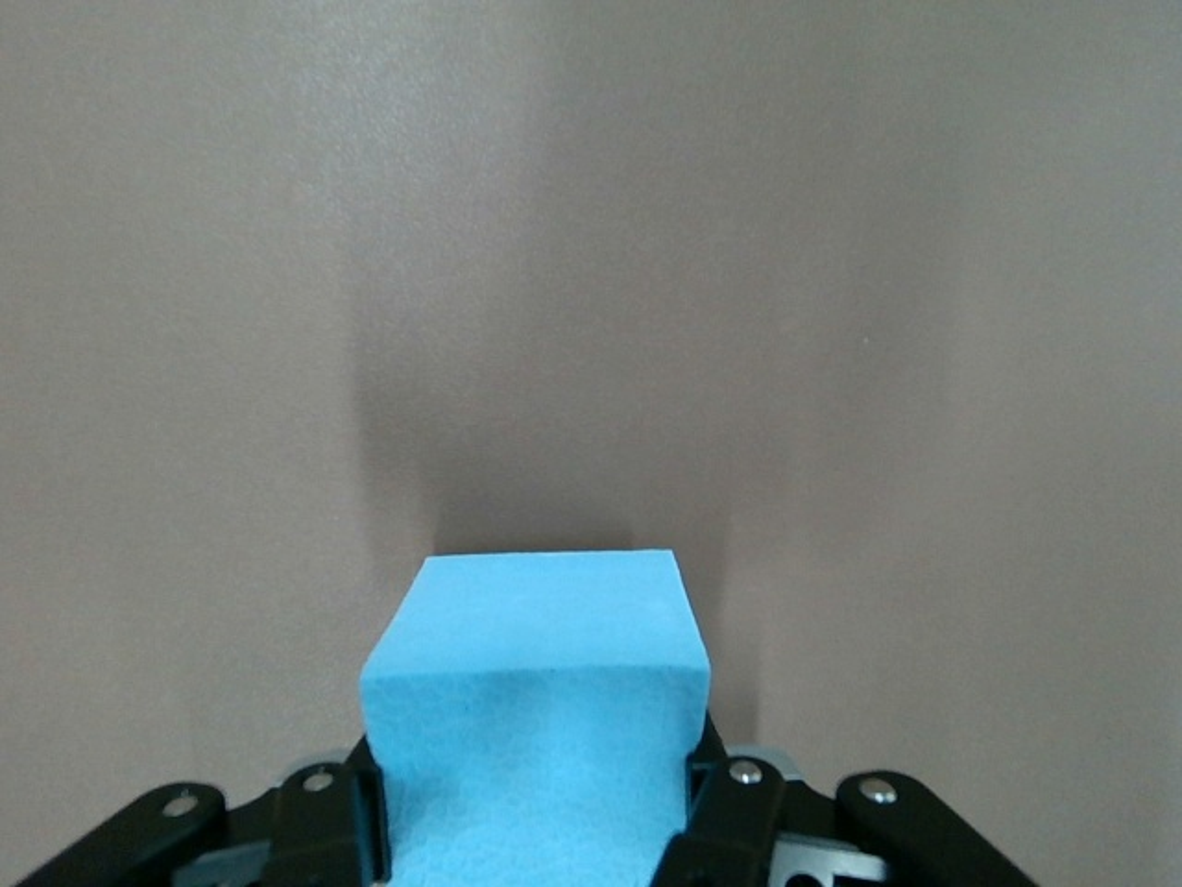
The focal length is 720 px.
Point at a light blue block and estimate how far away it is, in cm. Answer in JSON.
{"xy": [536, 684], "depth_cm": 11.7}
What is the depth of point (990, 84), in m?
0.17
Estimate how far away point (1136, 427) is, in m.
0.19
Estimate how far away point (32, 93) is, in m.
0.16
